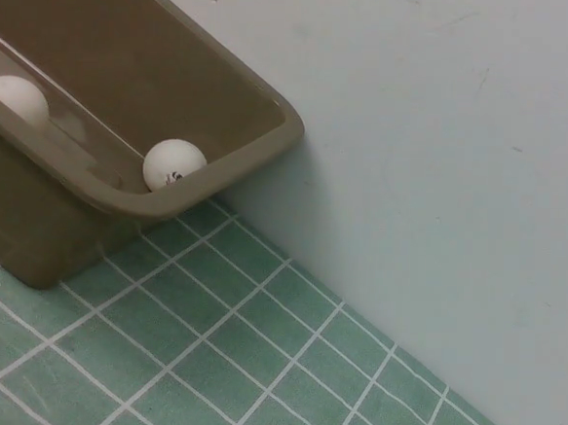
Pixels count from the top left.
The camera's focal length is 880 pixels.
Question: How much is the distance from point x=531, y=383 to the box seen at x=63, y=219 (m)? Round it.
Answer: 0.33 metres

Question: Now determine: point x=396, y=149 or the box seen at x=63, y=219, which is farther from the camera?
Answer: point x=396, y=149

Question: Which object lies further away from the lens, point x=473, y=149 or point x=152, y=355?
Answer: point x=473, y=149

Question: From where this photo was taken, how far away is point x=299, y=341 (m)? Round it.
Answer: 0.55 metres

